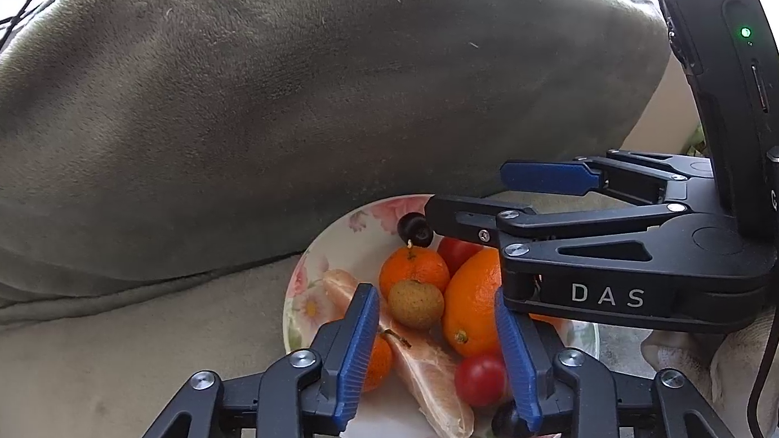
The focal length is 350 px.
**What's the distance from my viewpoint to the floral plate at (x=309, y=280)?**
17.9cm.

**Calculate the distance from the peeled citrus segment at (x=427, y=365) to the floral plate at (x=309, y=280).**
8.0cm.

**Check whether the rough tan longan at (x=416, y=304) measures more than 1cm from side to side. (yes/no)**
Yes.

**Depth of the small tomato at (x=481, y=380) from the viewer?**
13.6cm.

